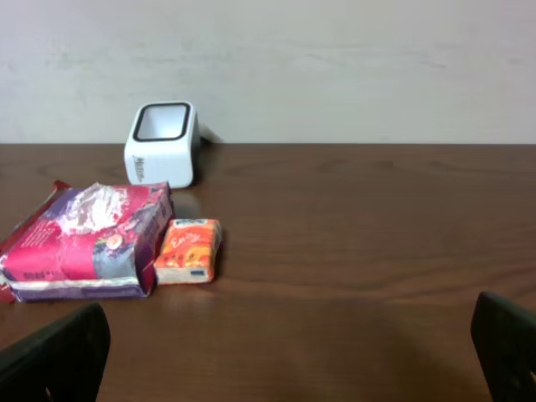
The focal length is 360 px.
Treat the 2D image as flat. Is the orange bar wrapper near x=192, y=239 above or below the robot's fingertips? In the 2D image, the orange bar wrapper near x=192, y=239 is above the robot's fingertips.
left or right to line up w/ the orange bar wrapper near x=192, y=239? Left.
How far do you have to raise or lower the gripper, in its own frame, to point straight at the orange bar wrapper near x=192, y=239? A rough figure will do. Move 0.11 m down.
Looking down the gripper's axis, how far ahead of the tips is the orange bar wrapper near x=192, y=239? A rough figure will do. Estimated 0.22 m.
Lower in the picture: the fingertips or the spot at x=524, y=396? The spot at x=524, y=396 is lower in the picture.
